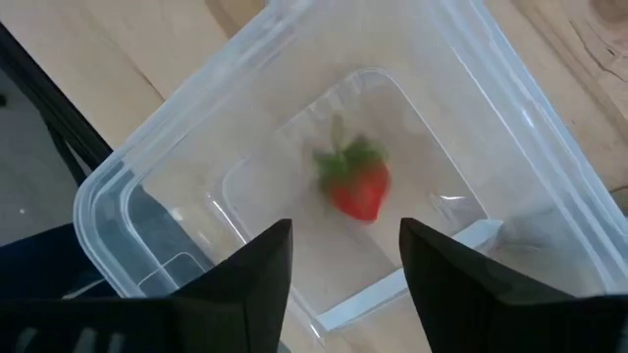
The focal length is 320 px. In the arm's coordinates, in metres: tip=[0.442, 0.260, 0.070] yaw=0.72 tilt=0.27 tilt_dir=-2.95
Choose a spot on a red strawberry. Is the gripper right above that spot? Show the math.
Red strawberry: pixel (354, 175)
Spot straight below the gripper: (370, 183)
Offset right in the image ~ -0.009 m
Offset up in the image ~ 0.004 m
Image right, in the arm's axes = (cos(yaw), sin(yaw)) = (cos(0.72), sin(0.72)) = (0.752, 0.659)
Image up, in the arm's axes = (-sin(yaw), cos(yaw)) = (-0.659, 0.752)
Move = offset right * image right + offset up * image up = -0.009 * (0.752, 0.659) + 0.004 * (-0.659, 0.752) = (-0.009, -0.003) m
Goal = tip + move = (0.442, 0.260) + (-0.009, -0.003) = (0.433, 0.257) m
Distance to move = sqrt((-0.009)**2 + (-0.003)**2) = 0.009 m
Lined up (within 0.02 m)? 0.009 < 0.02, so yes
